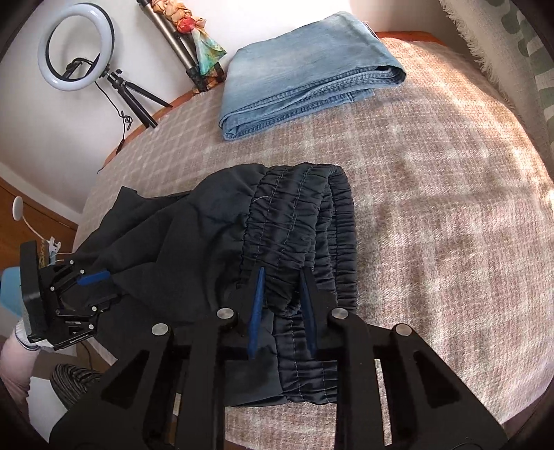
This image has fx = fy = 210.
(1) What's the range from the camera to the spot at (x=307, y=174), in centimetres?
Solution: Roughly 14.1 cm from the viewpoint.
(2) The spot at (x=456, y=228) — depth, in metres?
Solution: Around 0.125 m.
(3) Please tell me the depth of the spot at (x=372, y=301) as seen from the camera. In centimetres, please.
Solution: The depth is 13.4 cm.
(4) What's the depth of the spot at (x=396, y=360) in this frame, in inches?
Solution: That's 2.1 in.
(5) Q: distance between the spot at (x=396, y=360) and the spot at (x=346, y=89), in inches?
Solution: Approximately 9.6 in.
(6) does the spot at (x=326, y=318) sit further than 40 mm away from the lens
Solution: Yes.
